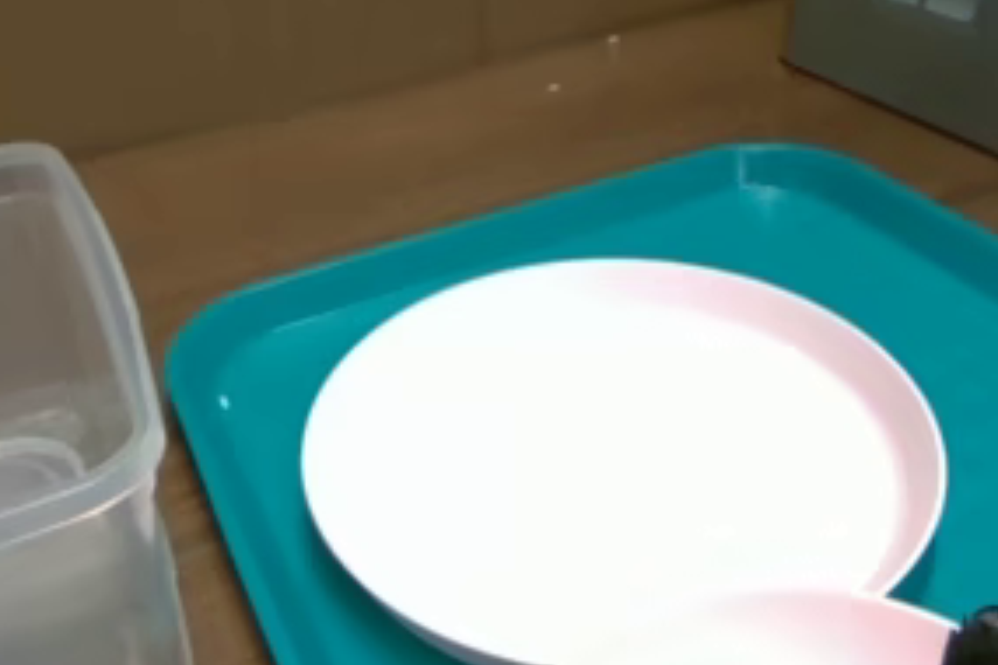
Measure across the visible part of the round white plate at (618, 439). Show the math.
Actual size: about 18.3 cm
Edges: (321, 527), (904, 376)
Size in the image = sqrt((904 - 321)^2 + (527 - 376)^2) = 602 px
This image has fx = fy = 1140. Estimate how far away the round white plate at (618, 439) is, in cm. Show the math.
Depth = focal length * actual size / size in the image = 1140 * 18.3 / 602 = 34.7 cm
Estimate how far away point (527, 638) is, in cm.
29.6
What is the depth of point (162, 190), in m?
0.57
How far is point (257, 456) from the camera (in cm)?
37.6
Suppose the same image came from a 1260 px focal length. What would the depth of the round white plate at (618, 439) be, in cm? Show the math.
Depth = focal length * actual size / size in the image = 1260 * 18.3 / 602 = 38.3 cm
